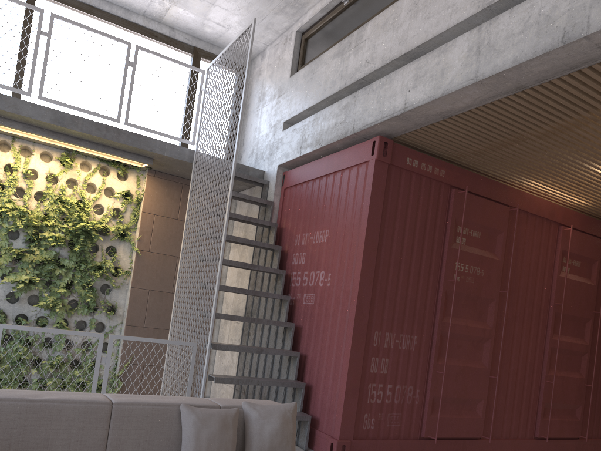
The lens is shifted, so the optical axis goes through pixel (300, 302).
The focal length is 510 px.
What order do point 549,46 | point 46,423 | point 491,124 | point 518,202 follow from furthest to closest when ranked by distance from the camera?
point 518,202, point 491,124, point 549,46, point 46,423

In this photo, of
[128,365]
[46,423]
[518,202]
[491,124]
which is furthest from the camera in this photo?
[128,365]

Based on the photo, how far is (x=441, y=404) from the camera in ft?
17.9

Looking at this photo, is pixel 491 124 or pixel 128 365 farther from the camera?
pixel 128 365

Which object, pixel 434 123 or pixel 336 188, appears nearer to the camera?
pixel 434 123

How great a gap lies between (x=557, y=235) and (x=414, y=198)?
2383 mm

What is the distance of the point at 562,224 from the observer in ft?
21.0

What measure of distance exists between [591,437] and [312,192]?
496 centimetres

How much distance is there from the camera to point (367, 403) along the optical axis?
4960mm

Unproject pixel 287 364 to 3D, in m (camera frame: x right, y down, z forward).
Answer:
(-0.14, 0.67, 5.56)

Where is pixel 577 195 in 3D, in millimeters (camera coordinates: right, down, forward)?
(3262, -1268, 6053)

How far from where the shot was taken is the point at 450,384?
5.45m

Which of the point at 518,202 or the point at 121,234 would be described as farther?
the point at 121,234

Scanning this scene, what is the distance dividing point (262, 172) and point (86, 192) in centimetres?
227

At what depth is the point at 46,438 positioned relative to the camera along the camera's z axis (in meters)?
2.58

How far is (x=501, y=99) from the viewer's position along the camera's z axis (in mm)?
3975

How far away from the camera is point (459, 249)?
207 inches

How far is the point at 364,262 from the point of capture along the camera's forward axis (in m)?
4.85

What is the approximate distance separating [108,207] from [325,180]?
3006 millimetres

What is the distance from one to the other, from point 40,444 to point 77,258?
4.44 m

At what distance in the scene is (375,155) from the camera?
4873 millimetres

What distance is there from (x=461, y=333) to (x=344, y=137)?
7.82ft

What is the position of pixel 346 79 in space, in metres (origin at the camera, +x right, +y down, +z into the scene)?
(0.48, -2.31, 5.31)
